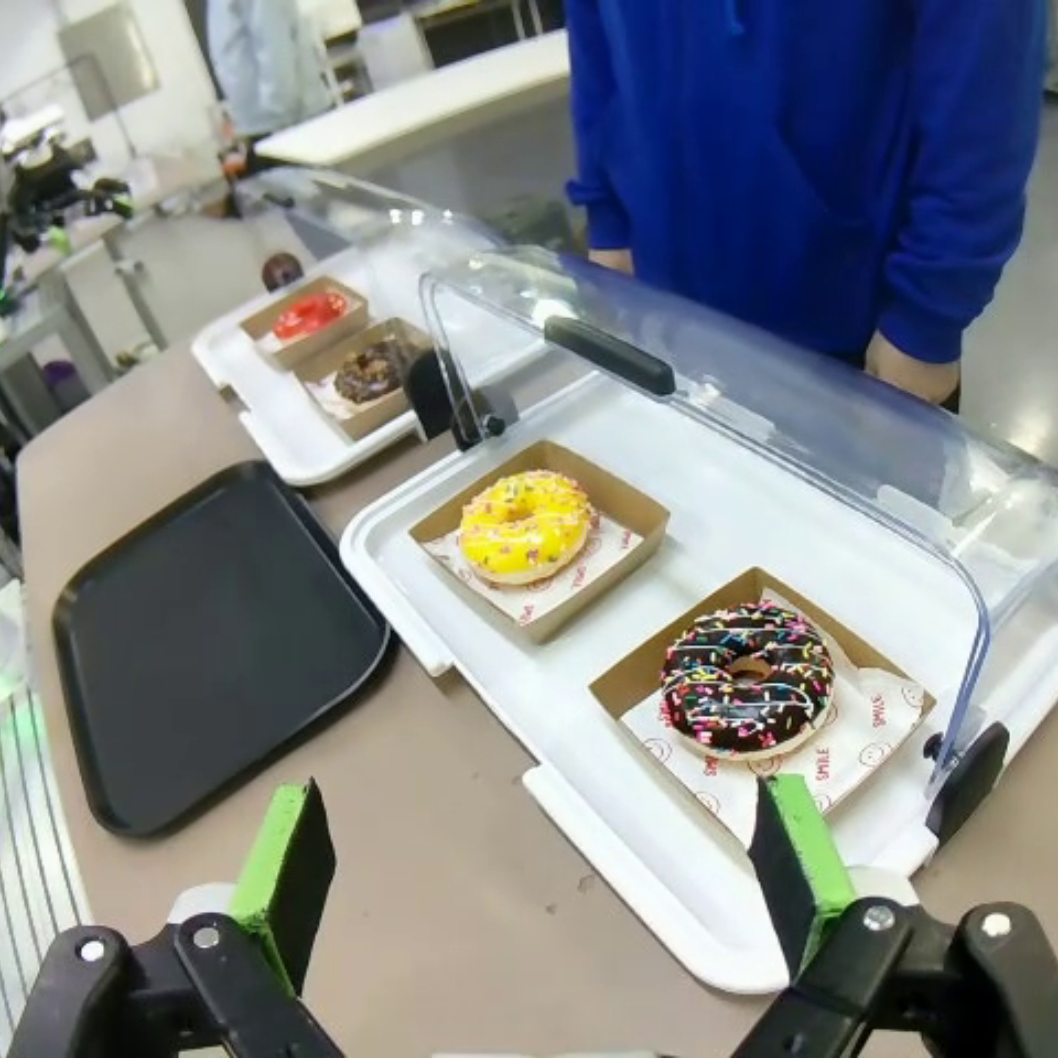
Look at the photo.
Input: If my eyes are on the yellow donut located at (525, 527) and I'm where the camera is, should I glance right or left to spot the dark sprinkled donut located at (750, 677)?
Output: right
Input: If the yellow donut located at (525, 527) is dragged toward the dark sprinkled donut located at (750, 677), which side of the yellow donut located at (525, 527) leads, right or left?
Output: right
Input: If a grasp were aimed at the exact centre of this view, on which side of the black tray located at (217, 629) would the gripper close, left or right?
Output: right
